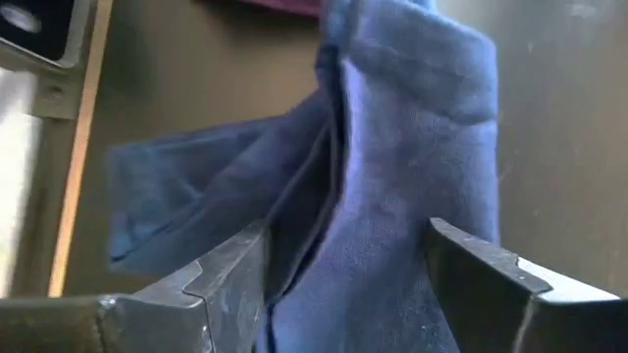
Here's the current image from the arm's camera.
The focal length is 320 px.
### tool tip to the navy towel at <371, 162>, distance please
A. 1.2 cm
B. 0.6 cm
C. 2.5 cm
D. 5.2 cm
C

